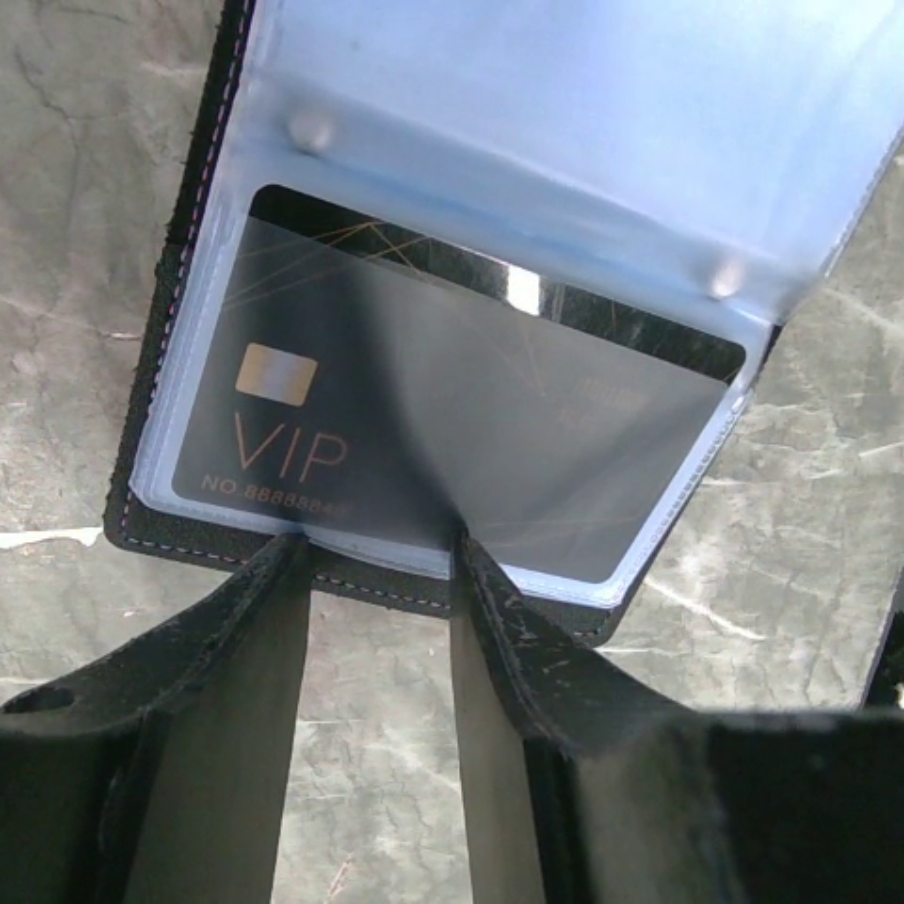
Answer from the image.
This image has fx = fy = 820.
How long is it, the black card marked VIP near x=439, y=396?
A: 0.021 meters
B: 0.084 meters
C: 0.042 meters
B

What depth would a depth sensor at the camera report for the black card marked VIP near x=439, y=396?
A: 0.134 meters
B: 0.251 meters
A

